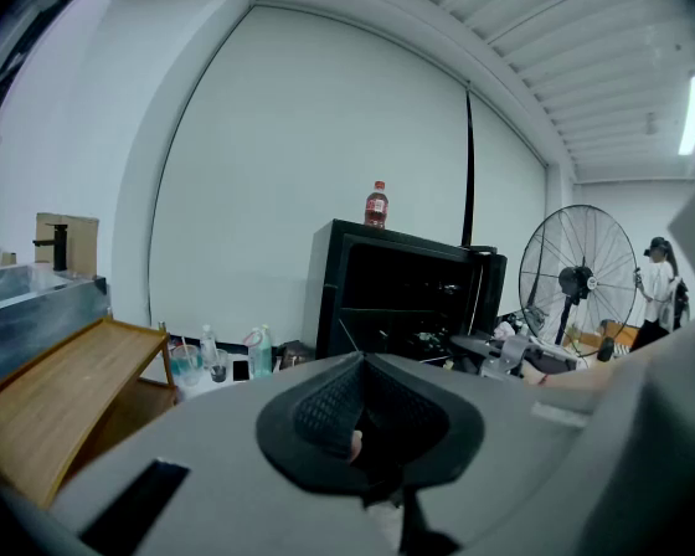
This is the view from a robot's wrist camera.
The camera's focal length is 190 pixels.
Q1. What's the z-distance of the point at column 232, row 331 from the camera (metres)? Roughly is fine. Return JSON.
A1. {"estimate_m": 0.79}

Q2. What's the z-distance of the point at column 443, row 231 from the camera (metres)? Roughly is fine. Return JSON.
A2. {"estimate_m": 1.05}

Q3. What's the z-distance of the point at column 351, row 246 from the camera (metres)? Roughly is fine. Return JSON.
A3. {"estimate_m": 0.31}

